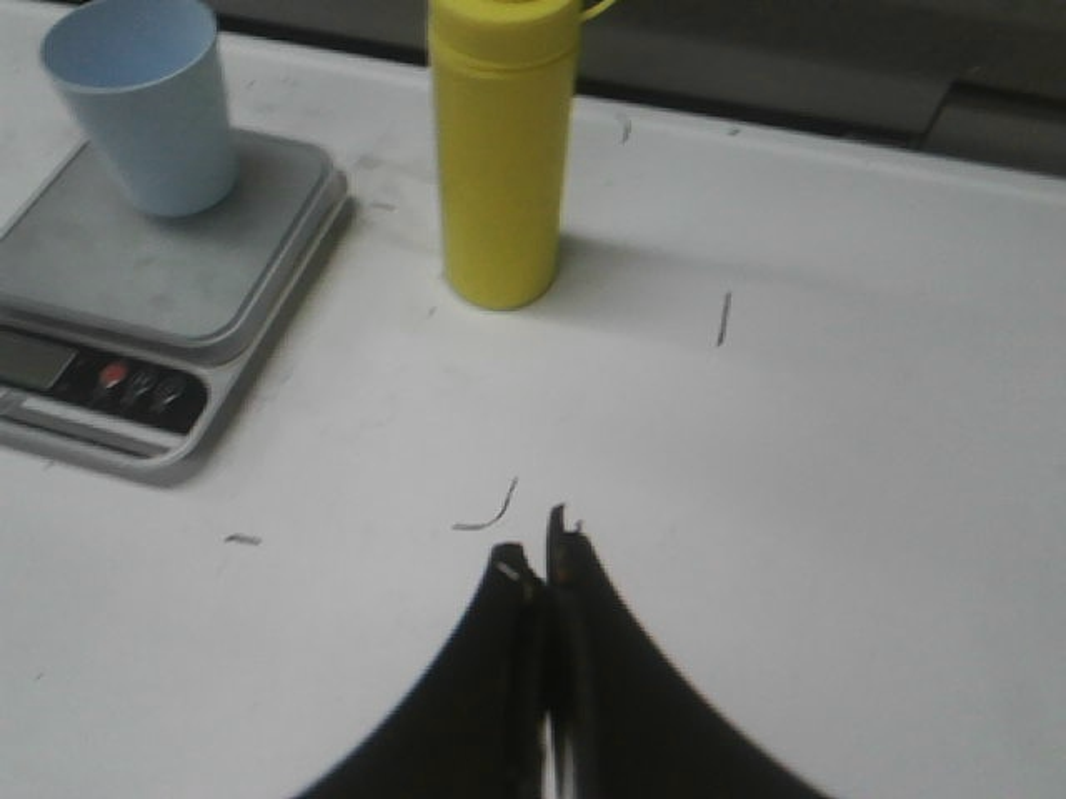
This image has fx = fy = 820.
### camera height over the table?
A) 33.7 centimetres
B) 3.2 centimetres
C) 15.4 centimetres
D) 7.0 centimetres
A) 33.7 centimetres

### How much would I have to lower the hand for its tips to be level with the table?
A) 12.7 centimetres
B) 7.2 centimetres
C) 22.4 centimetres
C) 22.4 centimetres

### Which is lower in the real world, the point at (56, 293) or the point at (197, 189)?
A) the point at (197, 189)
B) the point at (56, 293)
B) the point at (56, 293)

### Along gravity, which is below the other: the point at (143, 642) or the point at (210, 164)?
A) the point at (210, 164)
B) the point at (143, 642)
B) the point at (143, 642)

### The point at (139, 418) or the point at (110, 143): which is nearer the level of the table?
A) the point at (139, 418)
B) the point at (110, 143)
A) the point at (139, 418)

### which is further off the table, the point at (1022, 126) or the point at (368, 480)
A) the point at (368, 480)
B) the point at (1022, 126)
B) the point at (1022, 126)

